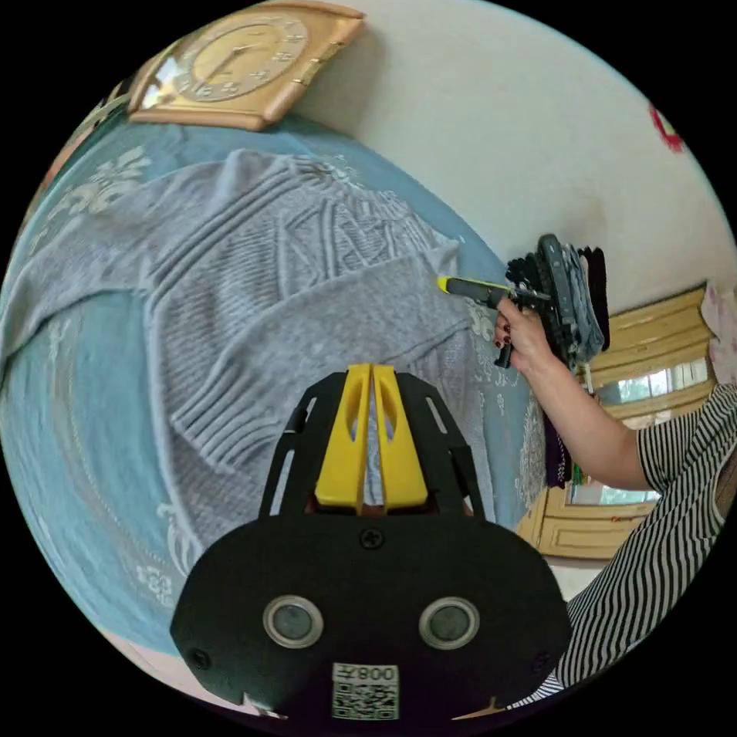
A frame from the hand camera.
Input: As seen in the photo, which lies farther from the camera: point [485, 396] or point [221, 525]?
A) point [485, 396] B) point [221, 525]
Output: A
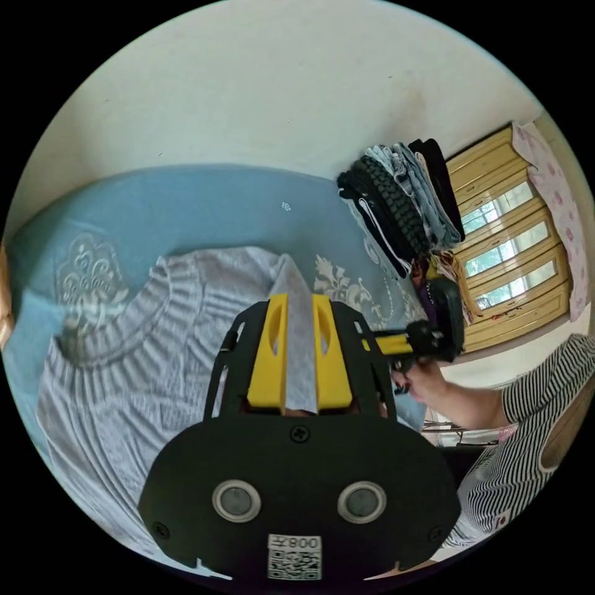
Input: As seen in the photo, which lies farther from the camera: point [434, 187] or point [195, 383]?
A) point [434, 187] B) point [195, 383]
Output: A
